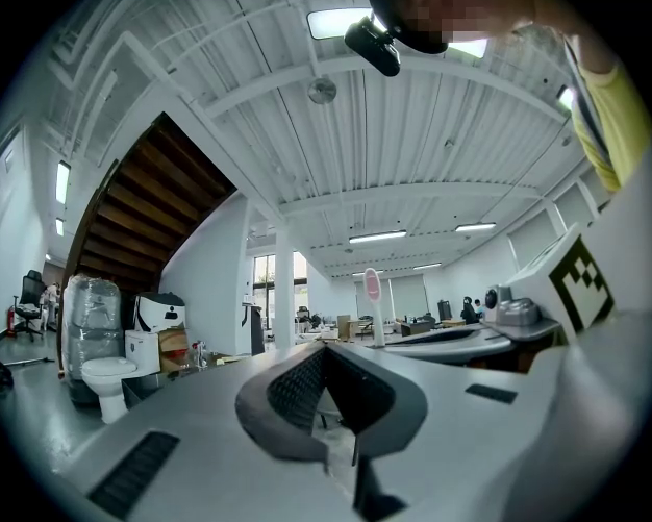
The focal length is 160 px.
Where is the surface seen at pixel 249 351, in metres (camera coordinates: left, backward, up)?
(1.029, -1.822, -1.225)

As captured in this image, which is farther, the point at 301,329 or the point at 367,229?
the point at 301,329

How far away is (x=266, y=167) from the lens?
1.794 metres

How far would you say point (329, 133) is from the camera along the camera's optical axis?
4.681 ft

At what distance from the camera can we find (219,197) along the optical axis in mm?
1848

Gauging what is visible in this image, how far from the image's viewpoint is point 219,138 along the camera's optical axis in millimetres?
1088

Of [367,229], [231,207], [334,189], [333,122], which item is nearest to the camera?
[333,122]

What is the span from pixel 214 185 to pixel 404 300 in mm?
6450

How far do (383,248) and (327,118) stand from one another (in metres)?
3.680

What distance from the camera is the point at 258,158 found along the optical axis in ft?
5.442

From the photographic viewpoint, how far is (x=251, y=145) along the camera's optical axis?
1.465 m

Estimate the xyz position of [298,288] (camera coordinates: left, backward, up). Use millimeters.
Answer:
(1058, -5919, -1042)

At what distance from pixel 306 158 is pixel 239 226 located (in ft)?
3.941

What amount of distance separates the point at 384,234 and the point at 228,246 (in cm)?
276.6

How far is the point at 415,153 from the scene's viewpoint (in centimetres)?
166.5

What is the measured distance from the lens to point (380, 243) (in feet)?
13.283

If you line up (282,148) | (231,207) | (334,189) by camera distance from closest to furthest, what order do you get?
(282,148) → (231,207) → (334,189)

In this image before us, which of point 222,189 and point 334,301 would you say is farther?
point 334,301

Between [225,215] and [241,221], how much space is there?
0.372 metres

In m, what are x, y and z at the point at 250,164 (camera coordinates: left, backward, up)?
(0.904, -1.610, 1.169)

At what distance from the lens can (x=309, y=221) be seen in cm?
308.2

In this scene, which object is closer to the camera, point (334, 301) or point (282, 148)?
point (282, 148)

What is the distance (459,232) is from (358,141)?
405.9cm
